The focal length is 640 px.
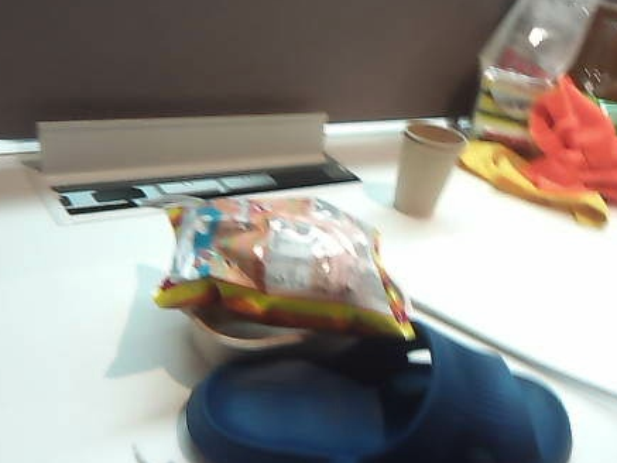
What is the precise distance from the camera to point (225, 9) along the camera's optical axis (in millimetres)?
737

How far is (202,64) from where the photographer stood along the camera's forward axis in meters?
0.760

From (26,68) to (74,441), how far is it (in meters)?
0.412

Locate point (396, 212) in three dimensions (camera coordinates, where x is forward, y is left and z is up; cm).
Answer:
(77.9, -10.7, 2.3)

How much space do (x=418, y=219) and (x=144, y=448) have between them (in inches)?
18.28

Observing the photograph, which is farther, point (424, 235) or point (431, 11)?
point (431, 11)

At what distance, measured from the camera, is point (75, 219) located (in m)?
0.623

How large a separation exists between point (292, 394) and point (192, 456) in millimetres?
76

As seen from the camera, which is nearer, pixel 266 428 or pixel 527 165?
pixel 266 428

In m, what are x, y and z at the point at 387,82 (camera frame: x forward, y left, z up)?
(0.946, -0.117, 0.220)

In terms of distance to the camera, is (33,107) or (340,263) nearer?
(340,263)

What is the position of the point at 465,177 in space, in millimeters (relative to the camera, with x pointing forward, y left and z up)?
(924, -227, 79)

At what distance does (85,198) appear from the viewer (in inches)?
25.96

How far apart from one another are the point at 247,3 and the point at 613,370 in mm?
551

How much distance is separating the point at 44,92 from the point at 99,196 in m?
0.124

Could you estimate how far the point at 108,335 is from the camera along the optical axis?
1.604 ft

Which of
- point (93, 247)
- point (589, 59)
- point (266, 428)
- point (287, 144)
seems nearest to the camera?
point (266, 428)

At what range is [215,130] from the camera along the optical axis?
778 millimetres

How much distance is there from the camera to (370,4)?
2.778 ft

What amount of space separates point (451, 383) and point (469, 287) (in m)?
0.263

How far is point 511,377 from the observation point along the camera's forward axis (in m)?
0.460

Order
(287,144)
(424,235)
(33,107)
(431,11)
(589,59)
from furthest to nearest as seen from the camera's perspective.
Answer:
(589,59) → (431,11) → (287,144) → (424,235) → (33,107)

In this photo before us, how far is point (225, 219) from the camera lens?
46.2 centimetres
